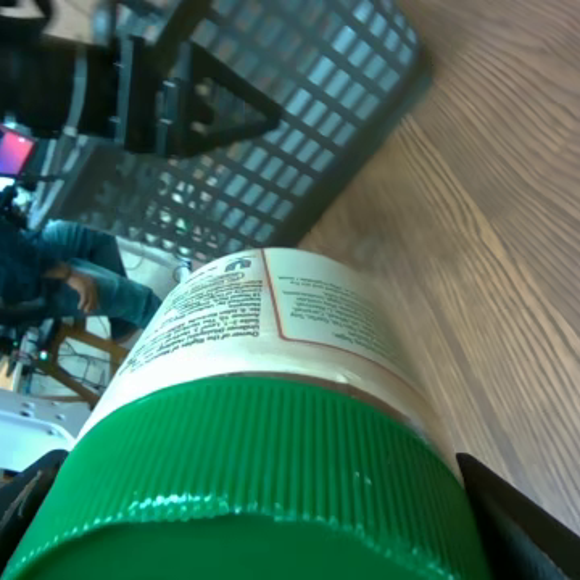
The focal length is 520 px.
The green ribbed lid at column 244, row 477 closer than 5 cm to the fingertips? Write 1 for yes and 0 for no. 1
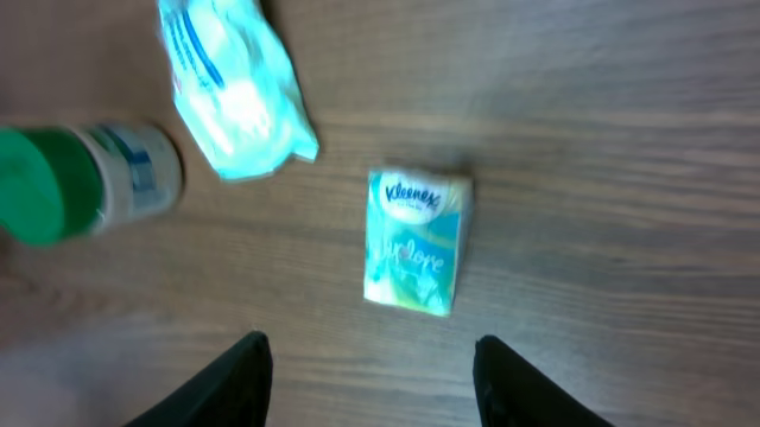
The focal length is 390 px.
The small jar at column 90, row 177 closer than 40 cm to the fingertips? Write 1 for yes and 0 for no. 1
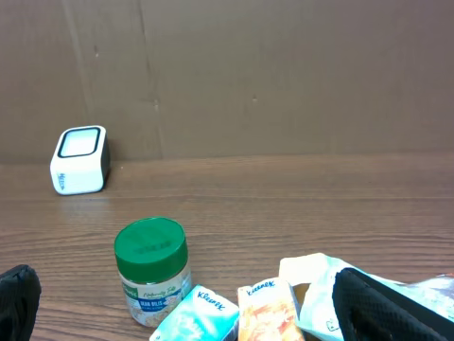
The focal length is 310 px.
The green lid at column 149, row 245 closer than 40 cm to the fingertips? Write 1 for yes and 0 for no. 1
